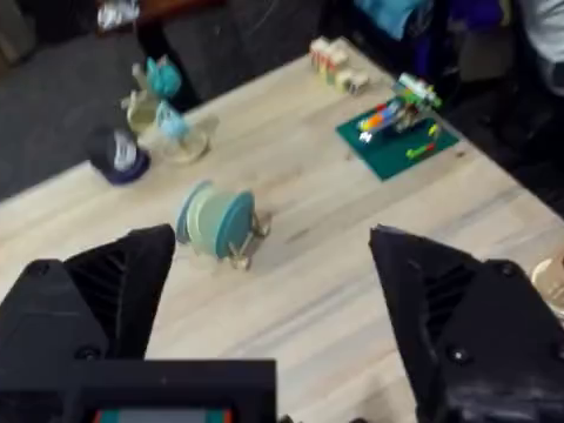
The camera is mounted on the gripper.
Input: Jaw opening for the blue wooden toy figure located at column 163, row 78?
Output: Approximately 7.4 cm.
